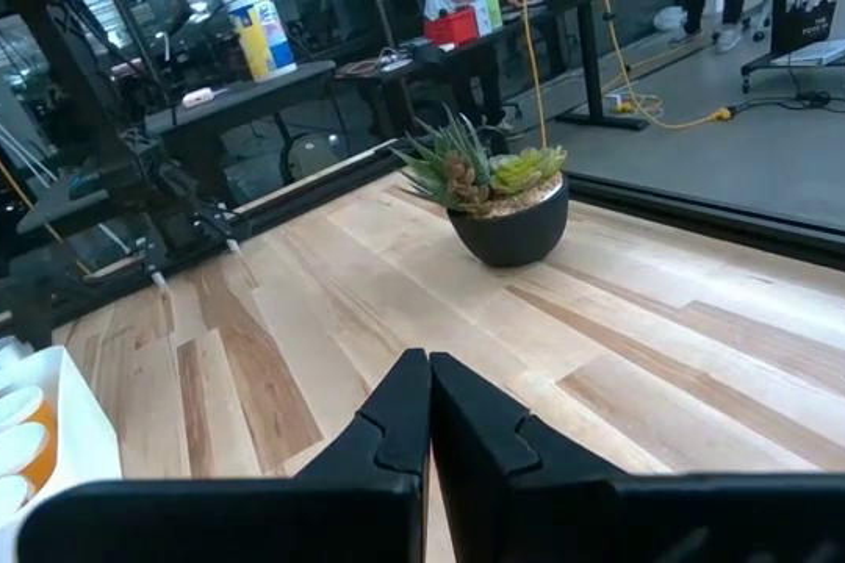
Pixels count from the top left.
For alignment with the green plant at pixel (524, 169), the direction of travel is right.
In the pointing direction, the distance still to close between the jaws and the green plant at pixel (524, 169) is 12 in.
